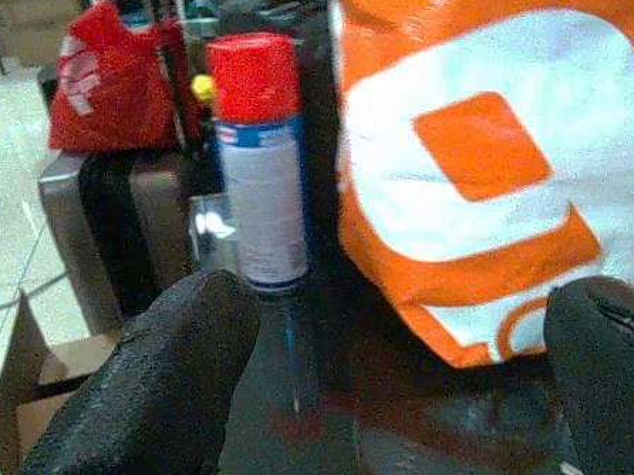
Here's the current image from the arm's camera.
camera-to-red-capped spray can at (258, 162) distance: 15.4 inches.
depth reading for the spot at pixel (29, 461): 2.4 inches.
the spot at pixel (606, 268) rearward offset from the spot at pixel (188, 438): 9.7 inches.
